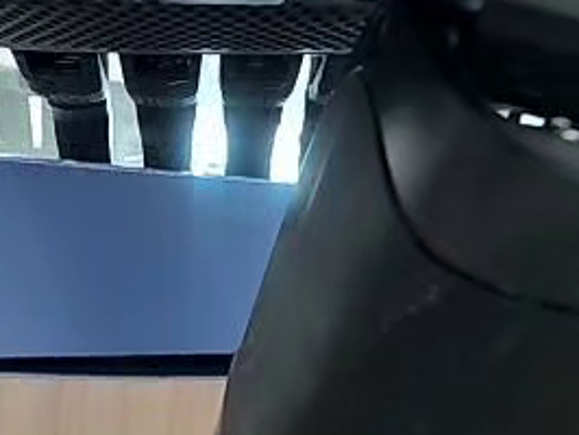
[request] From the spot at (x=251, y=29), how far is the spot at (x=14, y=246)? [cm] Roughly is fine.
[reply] 5 cm
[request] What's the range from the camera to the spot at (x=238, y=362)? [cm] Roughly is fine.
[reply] 9 cm
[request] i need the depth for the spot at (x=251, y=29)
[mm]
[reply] 84 mm
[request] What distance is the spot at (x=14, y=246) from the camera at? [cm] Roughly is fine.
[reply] 10 cm
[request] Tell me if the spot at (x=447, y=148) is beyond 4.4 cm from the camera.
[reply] Yes
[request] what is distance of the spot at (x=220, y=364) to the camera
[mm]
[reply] 123 mm
